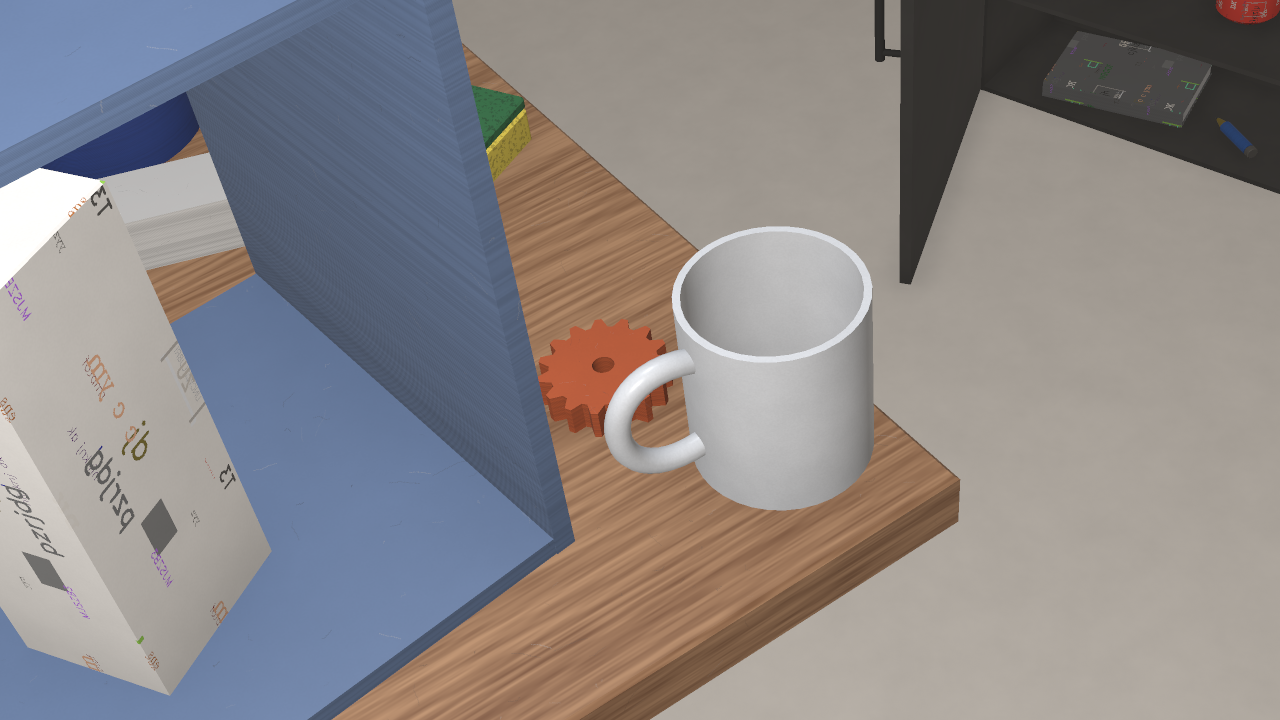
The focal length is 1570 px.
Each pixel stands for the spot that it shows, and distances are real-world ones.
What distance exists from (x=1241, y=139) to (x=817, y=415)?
64.07 inches

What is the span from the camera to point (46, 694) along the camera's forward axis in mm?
573

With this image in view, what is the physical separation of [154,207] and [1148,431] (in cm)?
125.8

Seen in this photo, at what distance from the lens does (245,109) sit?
606 millimetres

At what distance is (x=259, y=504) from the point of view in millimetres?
626

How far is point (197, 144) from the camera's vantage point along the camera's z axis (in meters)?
0.822

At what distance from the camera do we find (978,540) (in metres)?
1.635

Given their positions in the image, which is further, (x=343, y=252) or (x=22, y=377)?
(x=343, y=252)

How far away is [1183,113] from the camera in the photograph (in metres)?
2.044

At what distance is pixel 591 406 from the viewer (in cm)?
63.7

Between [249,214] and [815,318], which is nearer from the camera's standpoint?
[815,318]

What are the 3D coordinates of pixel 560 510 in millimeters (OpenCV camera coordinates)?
(-30, 56, 590)

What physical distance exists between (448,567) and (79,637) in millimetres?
133

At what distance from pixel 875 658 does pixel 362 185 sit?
1110mm

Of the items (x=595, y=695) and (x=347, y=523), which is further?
(x=347, y=523)

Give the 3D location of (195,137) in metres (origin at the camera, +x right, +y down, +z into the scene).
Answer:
(-0.234, -0.117, 0.826)

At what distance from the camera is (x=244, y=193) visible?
67.1 cm
